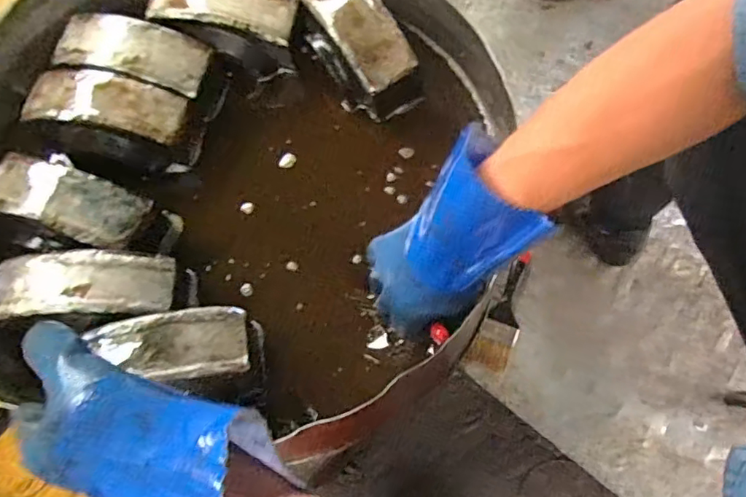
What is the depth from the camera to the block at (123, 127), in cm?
57.0
